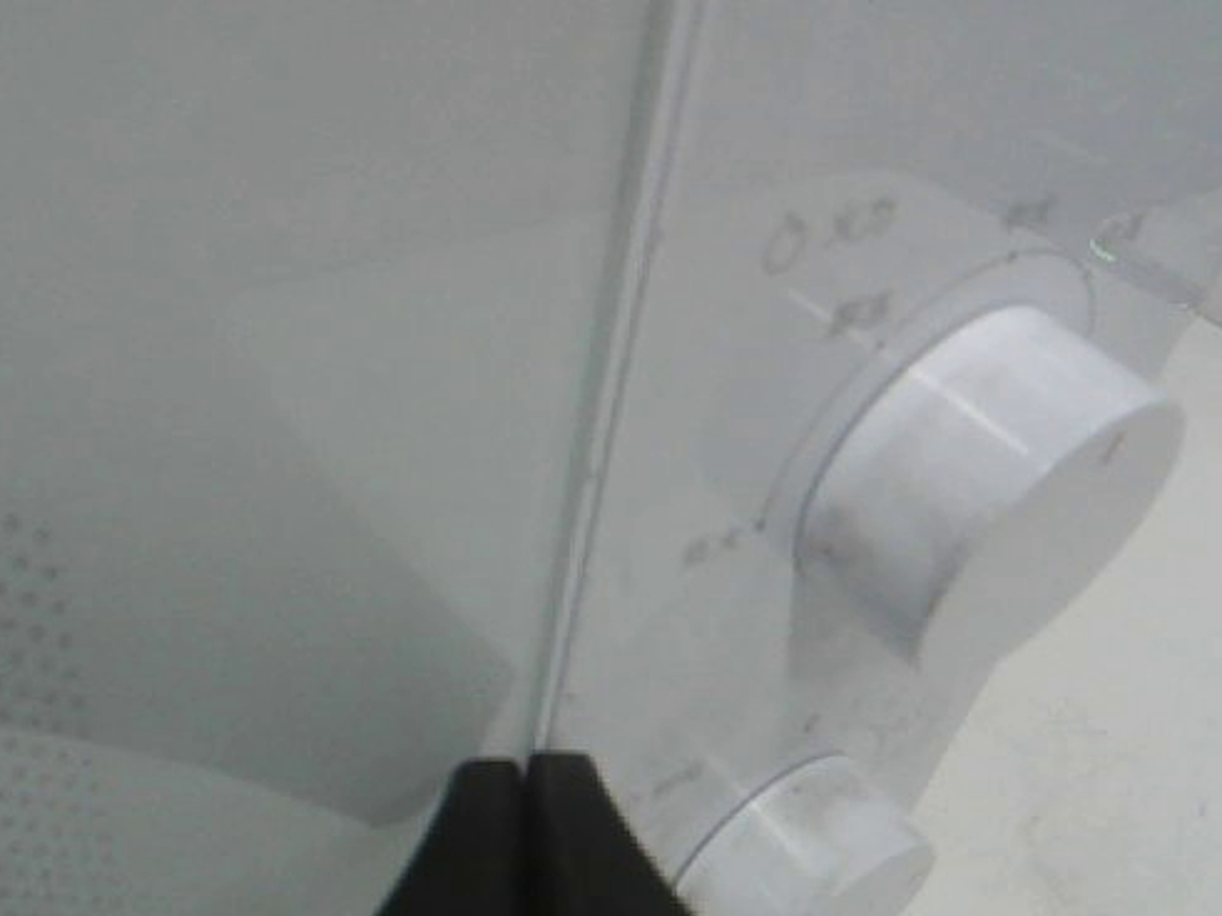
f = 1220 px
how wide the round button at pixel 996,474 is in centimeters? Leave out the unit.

3.5

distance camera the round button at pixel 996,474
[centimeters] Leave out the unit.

11.6

